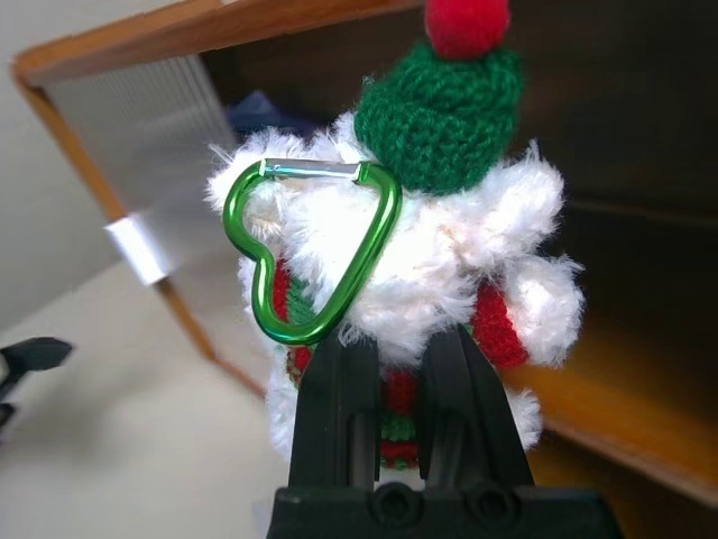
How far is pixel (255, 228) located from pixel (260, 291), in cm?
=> ~1.8cm
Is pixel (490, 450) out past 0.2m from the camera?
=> no
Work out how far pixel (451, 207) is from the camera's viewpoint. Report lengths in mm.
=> ~87mm
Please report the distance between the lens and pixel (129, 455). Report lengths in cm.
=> ~41.3cm
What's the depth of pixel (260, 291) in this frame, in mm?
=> ~91mm
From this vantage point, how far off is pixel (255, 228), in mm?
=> ~102mm
